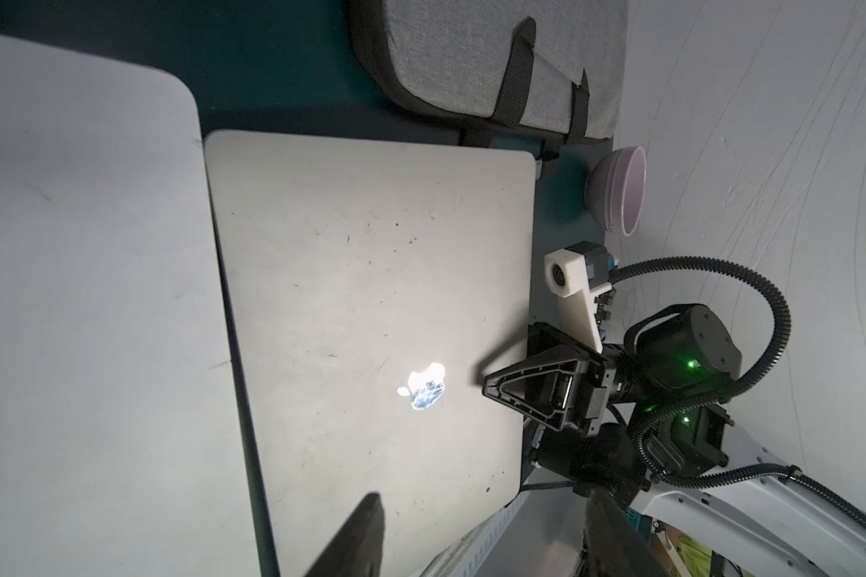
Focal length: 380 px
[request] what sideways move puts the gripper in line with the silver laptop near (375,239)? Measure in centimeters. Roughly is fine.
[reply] left by 7 centimeters
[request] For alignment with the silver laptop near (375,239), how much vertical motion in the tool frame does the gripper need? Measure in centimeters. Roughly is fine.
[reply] up by 2 centimeters
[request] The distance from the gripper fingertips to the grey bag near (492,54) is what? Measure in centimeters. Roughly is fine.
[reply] 28 centimeters
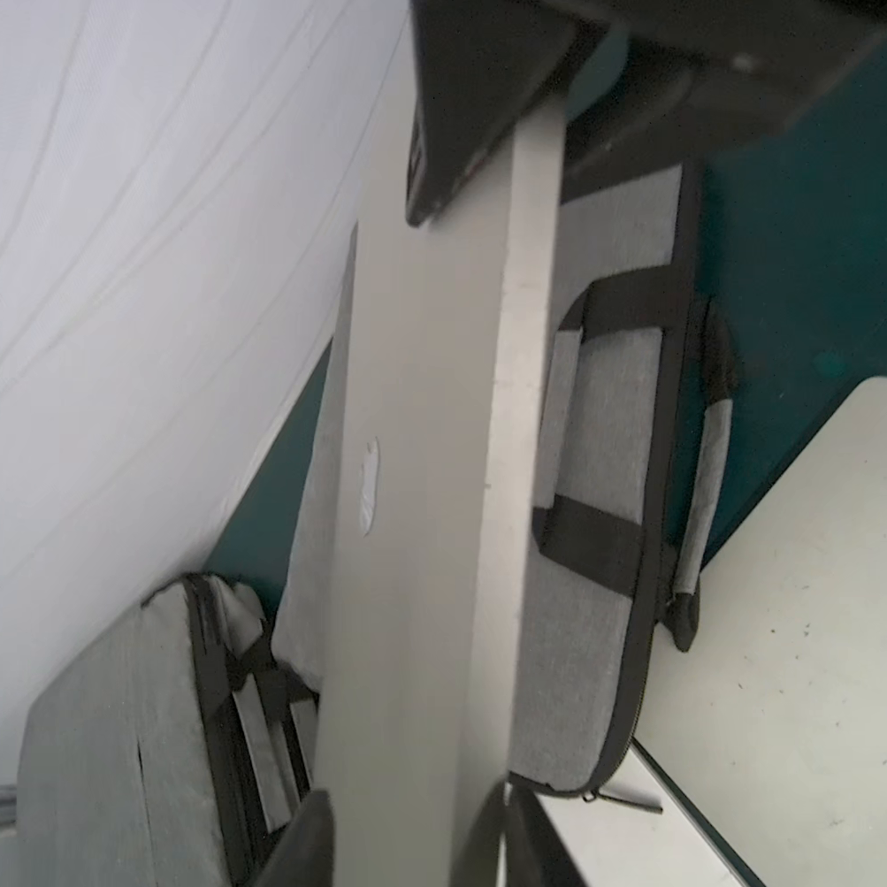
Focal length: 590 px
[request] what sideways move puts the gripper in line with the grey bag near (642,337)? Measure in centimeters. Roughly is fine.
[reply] right by 13 centimeters
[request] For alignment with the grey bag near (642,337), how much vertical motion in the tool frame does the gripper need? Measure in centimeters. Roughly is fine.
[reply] up by 1 centimeter
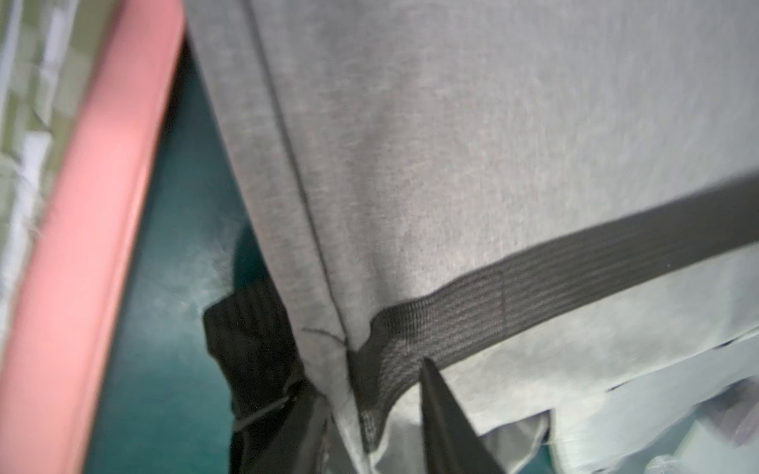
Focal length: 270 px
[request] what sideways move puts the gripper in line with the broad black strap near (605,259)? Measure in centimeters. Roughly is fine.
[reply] right by 11 centimeters
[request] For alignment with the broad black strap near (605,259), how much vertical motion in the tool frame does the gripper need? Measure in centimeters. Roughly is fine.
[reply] up by 2 centimeters
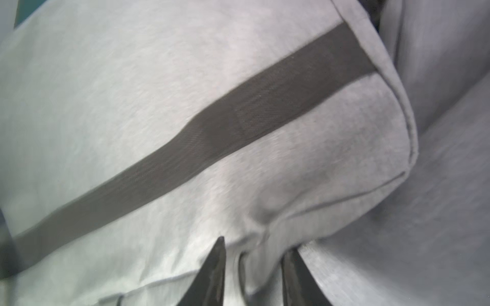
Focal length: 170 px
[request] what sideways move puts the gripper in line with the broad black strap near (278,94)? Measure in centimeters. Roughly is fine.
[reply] right by 2 centimeters
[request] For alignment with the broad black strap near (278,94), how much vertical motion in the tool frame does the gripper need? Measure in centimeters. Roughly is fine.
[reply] up by 7 centimeters
